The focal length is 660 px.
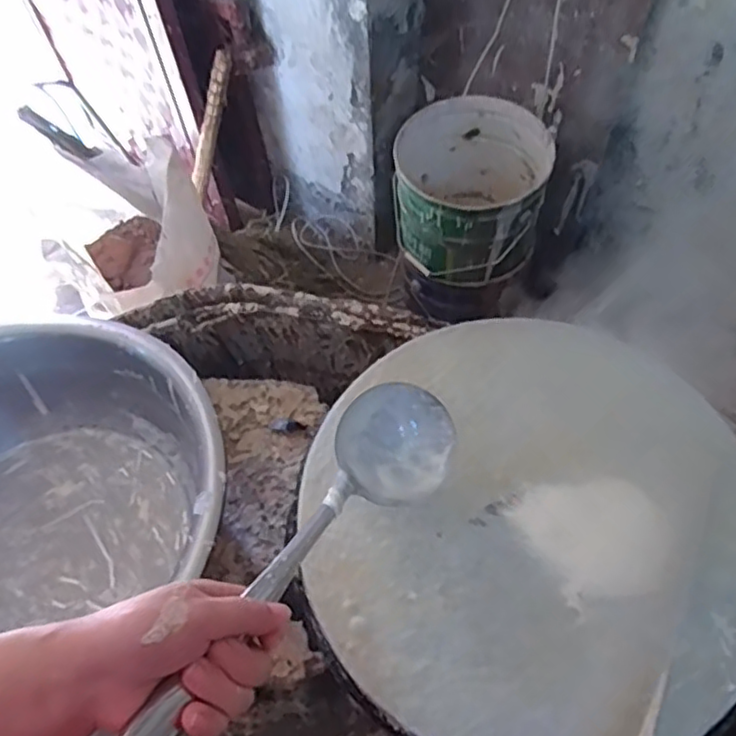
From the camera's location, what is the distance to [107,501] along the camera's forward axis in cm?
88.0

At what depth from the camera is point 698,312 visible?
145.5 cm

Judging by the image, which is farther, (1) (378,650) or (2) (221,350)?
(2) (221,350)

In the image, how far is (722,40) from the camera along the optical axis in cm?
114.1

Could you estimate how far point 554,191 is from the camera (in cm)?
152.9

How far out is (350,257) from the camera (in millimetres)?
1894

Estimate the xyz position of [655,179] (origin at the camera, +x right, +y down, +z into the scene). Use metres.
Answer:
(0.607, -0.398, 1.392)

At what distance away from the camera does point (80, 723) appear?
31.1 cm

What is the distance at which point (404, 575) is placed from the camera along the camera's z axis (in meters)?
0.529

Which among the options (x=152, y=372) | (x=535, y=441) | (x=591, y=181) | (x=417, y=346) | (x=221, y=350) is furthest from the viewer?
(x=591, y=181)

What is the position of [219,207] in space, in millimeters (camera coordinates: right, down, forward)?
(-411, -444, 1823)

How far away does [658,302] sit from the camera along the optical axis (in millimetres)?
1490

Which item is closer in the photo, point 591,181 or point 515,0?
point 515,0

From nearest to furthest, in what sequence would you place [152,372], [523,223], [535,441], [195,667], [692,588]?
[195,667] < [692,588] < [535,441] < [152,372] < [523,223]

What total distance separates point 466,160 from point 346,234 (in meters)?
0.496

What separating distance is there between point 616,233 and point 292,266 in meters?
0.773

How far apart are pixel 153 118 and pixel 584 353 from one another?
1517mm

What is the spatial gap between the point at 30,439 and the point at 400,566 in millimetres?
645

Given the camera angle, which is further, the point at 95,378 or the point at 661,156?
the point at 661,156

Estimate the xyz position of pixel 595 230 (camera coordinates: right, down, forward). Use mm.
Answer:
(523, -316, 1517)

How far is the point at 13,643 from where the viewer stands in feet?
1.034

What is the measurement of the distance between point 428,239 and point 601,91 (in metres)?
0.461

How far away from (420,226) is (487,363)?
0.725 m
